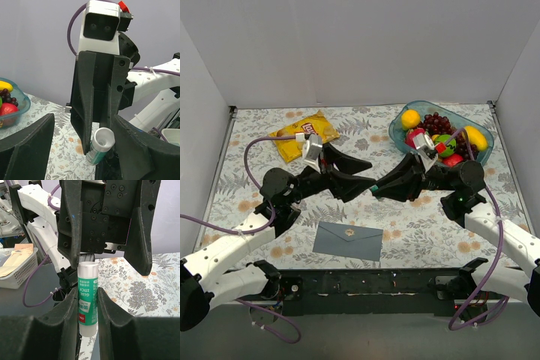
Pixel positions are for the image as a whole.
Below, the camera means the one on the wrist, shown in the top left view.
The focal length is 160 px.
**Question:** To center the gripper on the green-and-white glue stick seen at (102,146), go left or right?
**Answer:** Right

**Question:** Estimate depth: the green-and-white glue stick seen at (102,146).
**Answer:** 5.8 inches

